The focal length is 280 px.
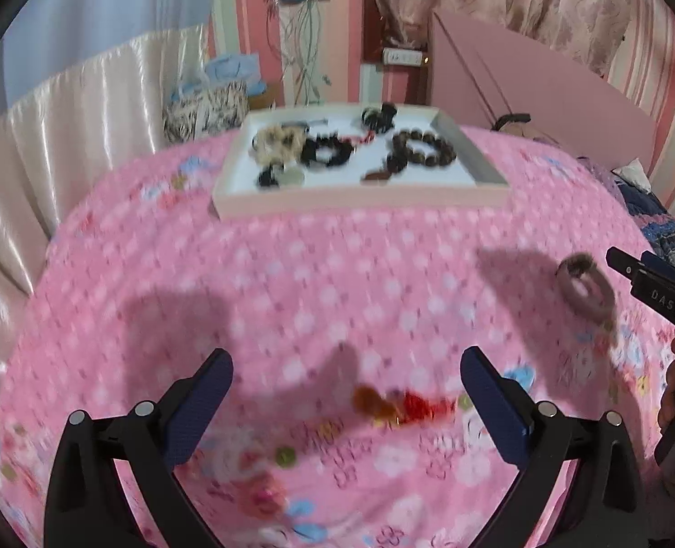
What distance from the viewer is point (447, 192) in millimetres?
269

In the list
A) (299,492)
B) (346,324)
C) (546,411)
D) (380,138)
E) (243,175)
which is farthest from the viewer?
(380,138)

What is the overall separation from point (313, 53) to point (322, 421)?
1.076 meters

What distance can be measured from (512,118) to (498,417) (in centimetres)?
120.8

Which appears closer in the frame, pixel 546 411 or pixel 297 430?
pixel 546 411

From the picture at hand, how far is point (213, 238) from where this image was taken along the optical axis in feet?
0.849

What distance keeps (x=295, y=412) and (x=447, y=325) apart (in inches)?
5.02

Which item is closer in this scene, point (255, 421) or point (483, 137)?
point (255, 421)

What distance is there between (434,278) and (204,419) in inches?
7.98

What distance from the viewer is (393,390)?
0.172 meters

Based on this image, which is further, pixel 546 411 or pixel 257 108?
pixel 257 108

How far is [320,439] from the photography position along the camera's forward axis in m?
0.152

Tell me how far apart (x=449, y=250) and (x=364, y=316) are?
0.109 metres

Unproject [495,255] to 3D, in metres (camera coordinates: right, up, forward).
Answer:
(0.156, 0.018, 0.246)

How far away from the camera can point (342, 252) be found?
0.808 feet

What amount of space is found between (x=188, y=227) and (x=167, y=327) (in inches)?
4.65

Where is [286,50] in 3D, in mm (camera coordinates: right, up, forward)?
(-187, 798, 754)

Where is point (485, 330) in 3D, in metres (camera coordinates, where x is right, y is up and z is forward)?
(0.118, -0.045, 0.197)

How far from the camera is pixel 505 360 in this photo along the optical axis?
0.589 ft

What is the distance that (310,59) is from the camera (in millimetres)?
787

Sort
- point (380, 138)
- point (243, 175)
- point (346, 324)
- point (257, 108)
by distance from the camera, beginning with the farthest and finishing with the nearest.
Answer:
point (257, 108), point (380, 138), point (243, 175), point (346, 324)

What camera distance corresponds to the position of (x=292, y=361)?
0.185 m

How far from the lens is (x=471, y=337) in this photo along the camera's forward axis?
19.4 cm
